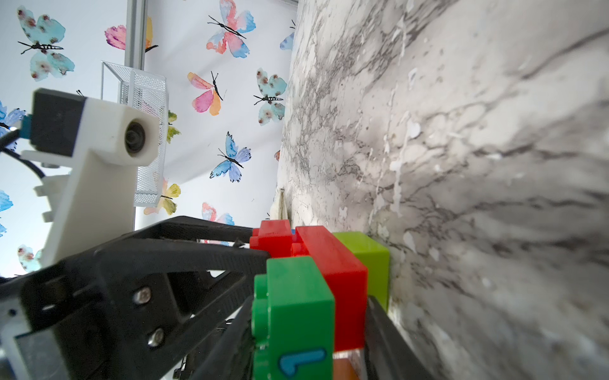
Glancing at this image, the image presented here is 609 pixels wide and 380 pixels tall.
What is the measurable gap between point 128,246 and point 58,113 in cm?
6.2

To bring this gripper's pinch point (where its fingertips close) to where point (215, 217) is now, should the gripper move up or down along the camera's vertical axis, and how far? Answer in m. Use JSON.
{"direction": "down", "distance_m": 0.033}

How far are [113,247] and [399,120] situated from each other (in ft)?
0.474

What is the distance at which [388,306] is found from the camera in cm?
10.3

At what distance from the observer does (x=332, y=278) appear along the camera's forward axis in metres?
0.078

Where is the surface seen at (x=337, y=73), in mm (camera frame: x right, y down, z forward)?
(31, -103, 206)

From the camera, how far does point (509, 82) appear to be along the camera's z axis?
0.063 m

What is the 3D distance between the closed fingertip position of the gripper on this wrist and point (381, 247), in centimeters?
4.5

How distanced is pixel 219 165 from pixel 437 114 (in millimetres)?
653

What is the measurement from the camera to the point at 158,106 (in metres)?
0.489

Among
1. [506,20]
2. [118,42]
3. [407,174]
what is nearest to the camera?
[506,20]

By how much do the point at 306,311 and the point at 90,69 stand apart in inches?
31.03

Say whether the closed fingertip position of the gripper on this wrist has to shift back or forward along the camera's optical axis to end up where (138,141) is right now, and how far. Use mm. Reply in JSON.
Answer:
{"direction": "forward", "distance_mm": 25}

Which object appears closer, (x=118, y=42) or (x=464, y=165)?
(x=464, y=165)

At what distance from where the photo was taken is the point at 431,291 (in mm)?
81

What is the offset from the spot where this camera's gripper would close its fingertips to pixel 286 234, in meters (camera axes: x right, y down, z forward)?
(-0.011, -0.027, 0.025)

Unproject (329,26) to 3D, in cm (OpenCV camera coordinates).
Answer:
(2.7, -17.9, 25.3)

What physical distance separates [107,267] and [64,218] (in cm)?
3.5

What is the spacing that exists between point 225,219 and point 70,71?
516 mm

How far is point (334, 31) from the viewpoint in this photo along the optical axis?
9.19 inches

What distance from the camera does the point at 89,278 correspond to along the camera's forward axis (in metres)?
0.086

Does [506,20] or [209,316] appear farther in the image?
[209,316]

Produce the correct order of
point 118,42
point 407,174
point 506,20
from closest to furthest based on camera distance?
point 506,20
point 407,174
point 118,42

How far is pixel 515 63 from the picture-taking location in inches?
2.44

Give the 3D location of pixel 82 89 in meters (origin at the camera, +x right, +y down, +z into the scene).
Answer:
(-0.569, -0.236, 0.540)

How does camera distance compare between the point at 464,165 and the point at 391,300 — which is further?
the point at 391,300

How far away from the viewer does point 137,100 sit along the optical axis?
482mm
